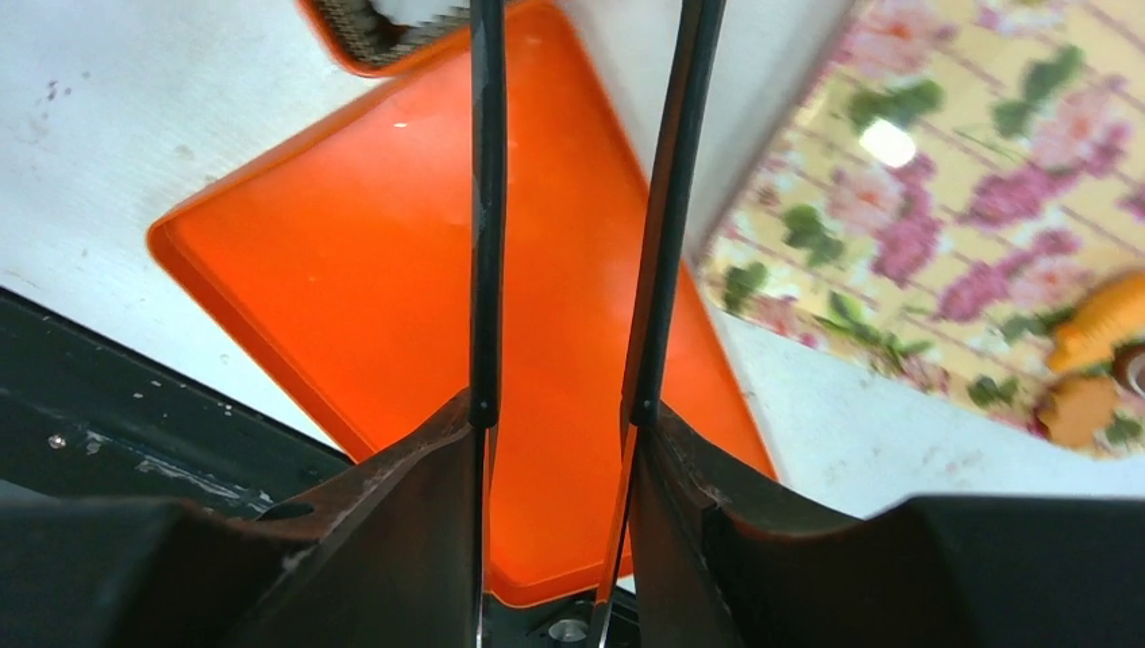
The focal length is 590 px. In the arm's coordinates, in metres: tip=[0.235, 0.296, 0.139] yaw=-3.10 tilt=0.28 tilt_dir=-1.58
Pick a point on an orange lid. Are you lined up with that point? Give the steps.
Orange lid: at (316, 249)
Where the gripper would land: (555, 202)
Offset right in the image ~ -0.108 m
Offset up in the image ~ -0.022 m
Image right, in the arm's axes = (cos(yaw), sin(yaw)) = (cos(-3.10), sin(-3.10)) = (-0.999, -0.042)
Image up, in the arm's axes = (-sin(yaw), cos(yaw)) = (0.042, -0.999)
Move = offset right * image right + offset up * image up = -0.108 * (-0.999, -0.042) + (-0.022) * (0.042, -0.999) = (0.107, 0.027) m
New position = tip + move = (0.235, 0.296) + (0.107, 0.027) = (0.342, 0.323) m
Length of the move = sqrt(0.107**2 + 0.027**2) = 0.110 m
Lined up (within 0.02 m)? 0.110 >= 0.02, so no
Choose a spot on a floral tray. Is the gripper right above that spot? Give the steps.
Floral tray: at (936, 215)
Where the gripper would land: (555, 202)
Offset right in the image ~ 0.169 m
Offset up in the image ~ -0.004 m
Image right, in the arm's axes = (cos(yaw), sin(yaw)) = (cos(-3.10), sin(-3.10)) = (-0.999, -0.042)
Image up, in the arm's axes = (-sin(yaw), cos(yaw)) = (0.042, -0.999)
Move = offset right * image right + offset up * image up = 0.169 * (-0.999, -0.042) + (-0.004) * (0.042, -0.999) = (-0.169, -0.003) m
New position = tip + move = (0.235, 0.296) + (-0.169, -0.003) = (0.066, 0.293) m
Length of the move = sqrt((-0.169)**2 + (-0.003)**2) = 0.169 m
Lined up (within 0.02 m)? 0.169 >= 0.02, so no
